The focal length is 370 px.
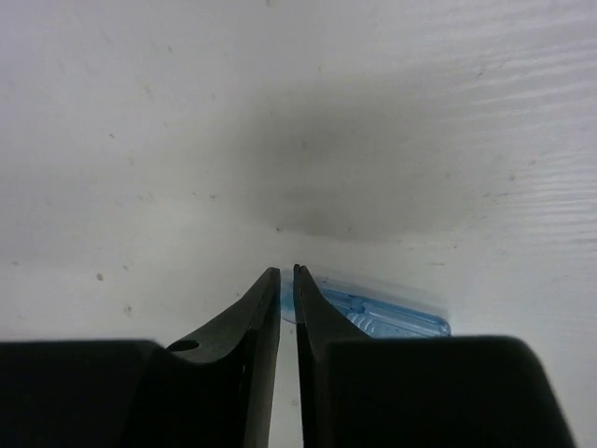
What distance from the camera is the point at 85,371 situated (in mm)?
32

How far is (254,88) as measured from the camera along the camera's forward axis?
14.0cm

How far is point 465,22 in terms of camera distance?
11.3 centimetres

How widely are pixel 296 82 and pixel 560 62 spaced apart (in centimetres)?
8.5

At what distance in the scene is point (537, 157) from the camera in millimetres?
126

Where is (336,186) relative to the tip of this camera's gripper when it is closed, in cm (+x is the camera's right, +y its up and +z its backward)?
(2.0, 3.6, -0.2)

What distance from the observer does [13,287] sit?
0.25 meters

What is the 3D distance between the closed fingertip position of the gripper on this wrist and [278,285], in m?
0.007

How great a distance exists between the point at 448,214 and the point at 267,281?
7.5cm

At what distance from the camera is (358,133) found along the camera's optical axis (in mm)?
138

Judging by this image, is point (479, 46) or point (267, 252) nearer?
point (479, 46)

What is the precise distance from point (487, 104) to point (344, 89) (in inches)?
1.90

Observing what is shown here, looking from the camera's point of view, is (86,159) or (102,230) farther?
(102,230)

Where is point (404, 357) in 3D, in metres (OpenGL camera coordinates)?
(0.009, -0.012, -0.032)

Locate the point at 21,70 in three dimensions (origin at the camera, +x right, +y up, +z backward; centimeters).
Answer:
(-12.5, 7.0, -16.4)

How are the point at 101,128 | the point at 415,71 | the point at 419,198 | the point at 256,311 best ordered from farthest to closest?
the point at 101,128 → the point at 419,198 → the point at 415,71 → the point at 256,311

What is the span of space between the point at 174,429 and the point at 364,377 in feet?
0.09

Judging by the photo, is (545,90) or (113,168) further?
(113,168)

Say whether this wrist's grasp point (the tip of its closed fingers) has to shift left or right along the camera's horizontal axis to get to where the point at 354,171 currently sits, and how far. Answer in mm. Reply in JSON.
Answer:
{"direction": "right", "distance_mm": 26}

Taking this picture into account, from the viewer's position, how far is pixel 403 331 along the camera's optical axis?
6.82 inches

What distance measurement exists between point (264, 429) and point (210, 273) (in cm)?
9.9

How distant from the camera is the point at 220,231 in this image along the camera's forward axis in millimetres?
178

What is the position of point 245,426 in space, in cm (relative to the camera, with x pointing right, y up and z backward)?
(-1.1, -4.1, -7.5)

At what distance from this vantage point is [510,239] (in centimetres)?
14.2

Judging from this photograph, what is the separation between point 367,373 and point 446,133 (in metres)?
0.12

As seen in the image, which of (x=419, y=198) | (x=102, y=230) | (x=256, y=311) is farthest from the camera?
(x=102, y=230)

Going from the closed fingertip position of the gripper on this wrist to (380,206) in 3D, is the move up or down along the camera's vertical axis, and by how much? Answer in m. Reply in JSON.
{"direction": "up", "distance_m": 0.027}
